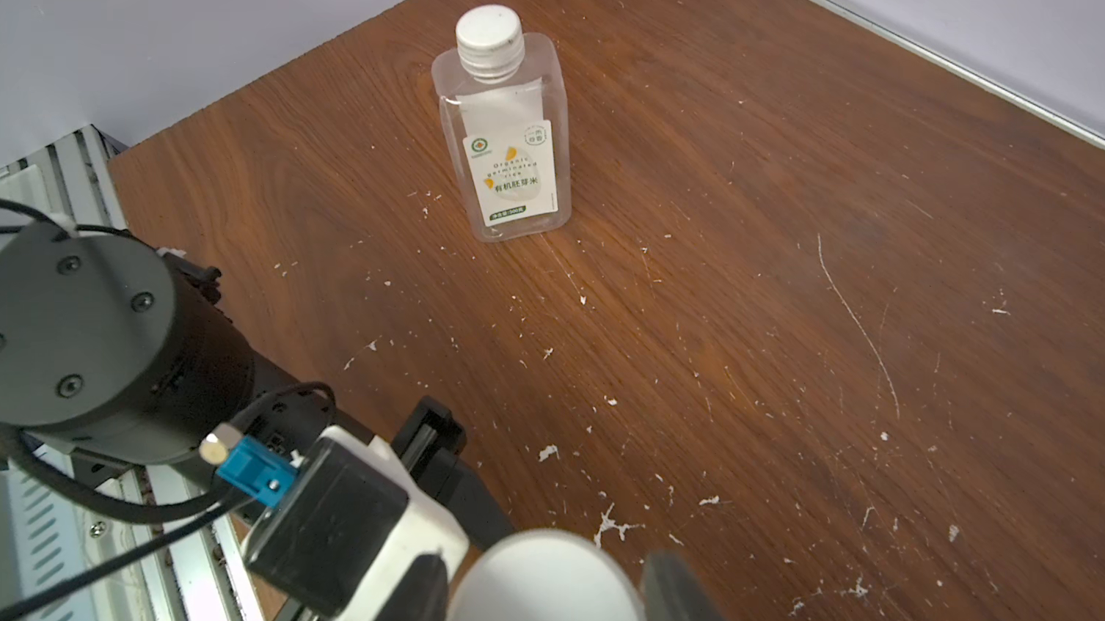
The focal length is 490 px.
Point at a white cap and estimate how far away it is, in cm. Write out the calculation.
Pixel: (488, 28)
Edge pixels: (483, 6), (498, 80)
Size in pixels = sqrt((498 - 483)^2 + (80 - 6)^2) = 76 px
Actual size ≈ 4.4 cm
Depth = focal length * actual size / size in pixels = 490 * 4.4 / 76 = 28.4 cm
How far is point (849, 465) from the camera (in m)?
0.316
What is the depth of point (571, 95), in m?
0.506
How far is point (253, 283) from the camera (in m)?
0.422
